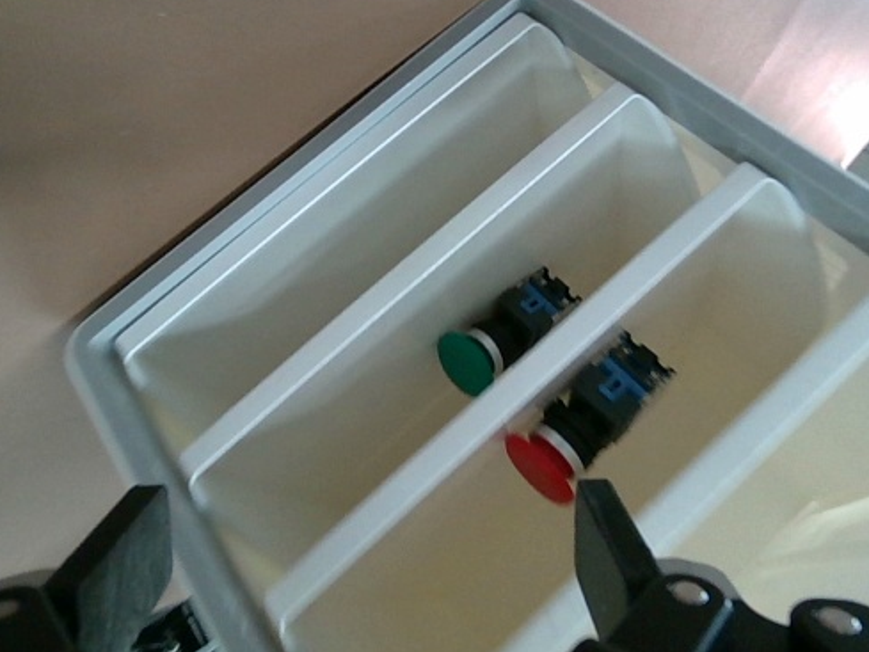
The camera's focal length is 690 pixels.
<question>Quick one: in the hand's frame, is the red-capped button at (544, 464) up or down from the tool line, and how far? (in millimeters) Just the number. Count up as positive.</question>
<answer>-50</answer>
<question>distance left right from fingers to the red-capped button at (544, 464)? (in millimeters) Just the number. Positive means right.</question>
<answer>+65</answer>
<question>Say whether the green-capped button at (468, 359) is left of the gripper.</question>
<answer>no</answer>
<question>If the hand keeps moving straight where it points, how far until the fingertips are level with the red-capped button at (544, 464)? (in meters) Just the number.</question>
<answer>0.135</answer>
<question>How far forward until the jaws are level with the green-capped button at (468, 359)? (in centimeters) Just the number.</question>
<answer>18.1</answer>
